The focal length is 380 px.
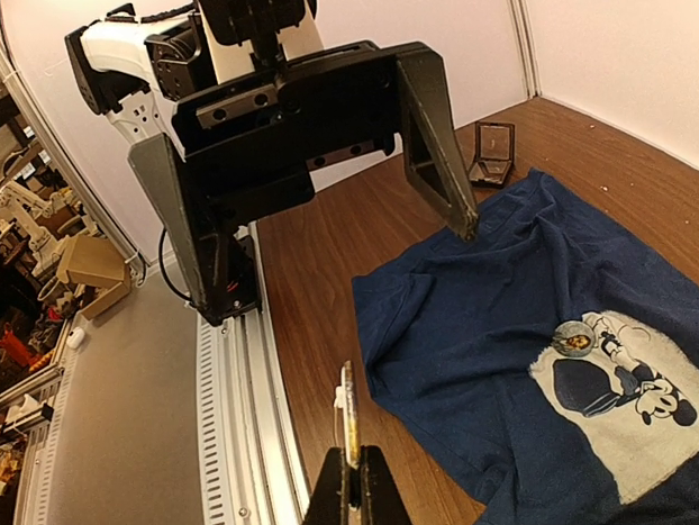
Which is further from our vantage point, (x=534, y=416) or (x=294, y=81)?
(x=534, y=416)

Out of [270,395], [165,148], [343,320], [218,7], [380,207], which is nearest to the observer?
[218,7]

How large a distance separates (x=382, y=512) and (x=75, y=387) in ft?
2.484

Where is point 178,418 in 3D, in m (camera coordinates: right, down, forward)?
(-0.228, 0.207, 0.445)

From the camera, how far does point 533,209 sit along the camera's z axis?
0.477 meters

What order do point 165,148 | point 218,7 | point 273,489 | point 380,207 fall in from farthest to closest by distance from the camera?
point 380,207 > point 273,489 > point 165,148 > point 218,7

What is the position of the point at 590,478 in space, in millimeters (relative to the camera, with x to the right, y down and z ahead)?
(193, 174, 231)

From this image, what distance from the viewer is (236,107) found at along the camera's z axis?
153mm

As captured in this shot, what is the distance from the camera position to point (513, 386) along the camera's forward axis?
1.076 ft

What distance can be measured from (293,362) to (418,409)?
17.6cm

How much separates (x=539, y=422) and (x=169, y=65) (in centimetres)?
41.1

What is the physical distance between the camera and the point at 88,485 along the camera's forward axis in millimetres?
397

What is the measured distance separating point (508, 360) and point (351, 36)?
2.058 ft

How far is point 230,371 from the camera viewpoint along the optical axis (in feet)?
1.564

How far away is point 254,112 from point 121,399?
54.7 centimetres

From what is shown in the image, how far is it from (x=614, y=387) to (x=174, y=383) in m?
0.545

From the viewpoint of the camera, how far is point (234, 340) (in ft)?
1.700

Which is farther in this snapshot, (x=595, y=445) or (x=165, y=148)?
(x=595, y=445)

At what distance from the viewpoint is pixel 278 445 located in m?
0.374

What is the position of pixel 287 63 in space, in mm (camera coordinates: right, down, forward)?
(-28, -88, 153)

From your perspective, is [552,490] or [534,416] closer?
[552,490]

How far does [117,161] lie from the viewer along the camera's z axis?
0.650 m

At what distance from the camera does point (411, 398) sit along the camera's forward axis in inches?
14.32
